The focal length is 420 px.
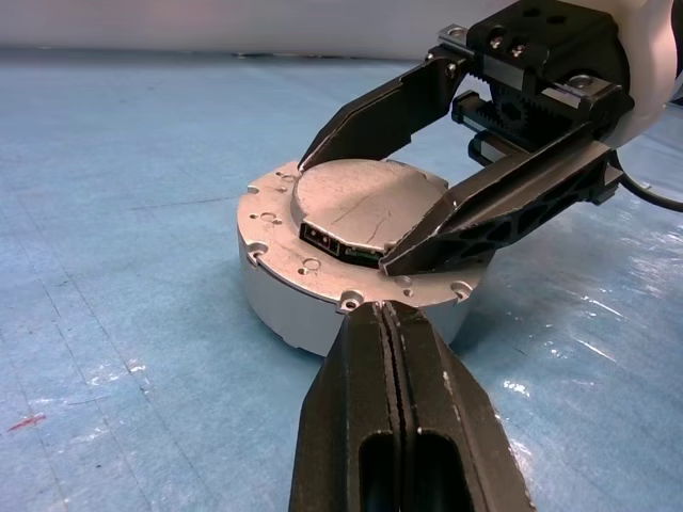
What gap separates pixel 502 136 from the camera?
0.160 m

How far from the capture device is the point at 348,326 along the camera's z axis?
0.084 metres

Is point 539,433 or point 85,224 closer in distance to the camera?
point 539,433

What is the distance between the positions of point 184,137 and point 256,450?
0.772ft

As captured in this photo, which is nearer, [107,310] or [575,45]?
[575,45]

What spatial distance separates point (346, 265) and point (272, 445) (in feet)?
0.178

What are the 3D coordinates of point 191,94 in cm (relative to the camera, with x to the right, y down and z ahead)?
(-13.2, -14.5, 37.2)

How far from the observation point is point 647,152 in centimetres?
42.0

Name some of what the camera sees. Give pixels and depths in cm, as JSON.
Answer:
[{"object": "motor housing", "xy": [319, 304], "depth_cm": 11.9}]

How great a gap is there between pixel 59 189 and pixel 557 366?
237mm

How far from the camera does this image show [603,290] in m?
0.200

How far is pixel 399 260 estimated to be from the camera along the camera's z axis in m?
0.121

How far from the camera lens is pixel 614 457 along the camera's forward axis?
0.125m

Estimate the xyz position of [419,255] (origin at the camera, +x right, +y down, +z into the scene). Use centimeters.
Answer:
(2.3, -0.1, 12.1)

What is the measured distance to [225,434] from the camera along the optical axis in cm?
11.4

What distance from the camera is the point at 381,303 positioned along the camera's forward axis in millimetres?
97

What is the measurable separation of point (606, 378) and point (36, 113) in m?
0.360
